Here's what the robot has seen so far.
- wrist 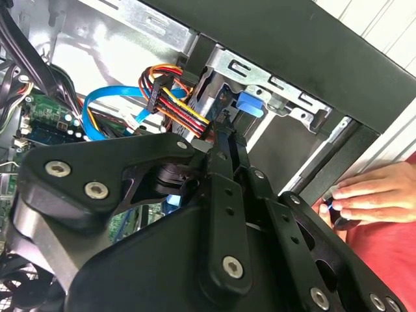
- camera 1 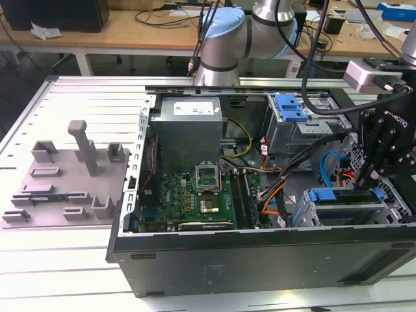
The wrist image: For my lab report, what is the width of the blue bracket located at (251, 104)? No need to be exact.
The physical width of the blue bracket located at (251, 104) comes out to 11 millimeters.
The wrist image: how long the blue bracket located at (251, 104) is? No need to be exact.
The longest visible dimension of the blue bracket located at (251, 104) is 18 millimeters.
